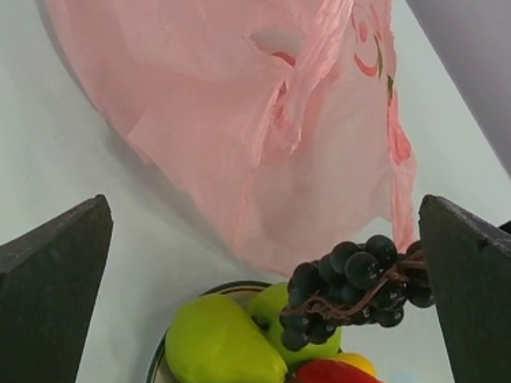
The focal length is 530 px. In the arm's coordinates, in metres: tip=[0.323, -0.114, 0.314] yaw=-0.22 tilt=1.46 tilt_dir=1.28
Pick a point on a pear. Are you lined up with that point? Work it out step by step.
Pear: pixel (217, 352)
Where the gripper would land if lowered straight down: (38, 368)
Error right in the image ≈ 0.104 m
Error up in the image ≈ 0.010 m
Image right, in the arm's axes = (cos(yaw), sin(yaw)) = (cos(-0.22), sin(-0.22)) = (0.976, -0.218)
Image up, in the arm's axes = (-sin(yaw), cos(yaw)) = (0.218, 0.976)
Move = error right × image right + error up × image up = 0.104 × (0.976, -0.218) + 0.010 × (0.218, 0.976) = (0.104, -0.013) m
Goal = tip + move = (0.323, -0.114) + (0.104, -0.013) = (0.427, -0.127) m
Distance to move = √(0.104² + (-0.013)²) = 0.105 m
Lined up (within 0.02 m)? 0.105 ≥ 0.02, so no
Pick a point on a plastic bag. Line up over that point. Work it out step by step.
Plastic bag: pixel (224, 11)
Where the gripper would land if lowered straight down: (38, 368)
Error right in the image ≈ 0.049 m
Error up in the image ≈ 0.222 m
Image right, in the arm's axes = (cos(yaw), sin(yaw)) = (cos(-0.22), sin(-0.22)) = (0.976, -0.218)
Image up, in the arm's axes = (-sin(yaw), cos(yaw)) = (0.218, 0.976)
Move = error right × image right + error up × image up = 0.049 × (0.976, -0.218) + 0.222 × (0.218, 0.976) = (0.096, 0.206) m
Goal = tip + move = (0.323, -0.114) + (0.096, 0.206) = (0.419, 0.092) m
Distance to move = √(0.096² + 0.206²) = 0.227 m
Lined up already (within 0.02 m)? 0.227 ≥ 0.02, so no
